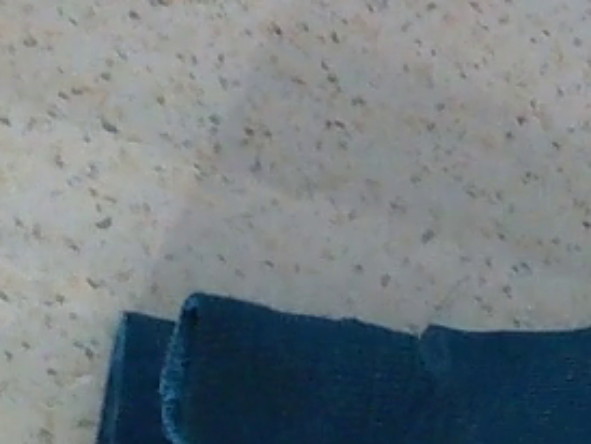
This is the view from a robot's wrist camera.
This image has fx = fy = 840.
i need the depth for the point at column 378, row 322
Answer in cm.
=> 24
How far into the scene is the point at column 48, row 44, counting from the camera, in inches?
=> 9
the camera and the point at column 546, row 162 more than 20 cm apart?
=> Yes.
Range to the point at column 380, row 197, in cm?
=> 24
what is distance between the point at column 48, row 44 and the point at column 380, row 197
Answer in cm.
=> 10
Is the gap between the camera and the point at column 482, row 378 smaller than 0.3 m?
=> Yes.
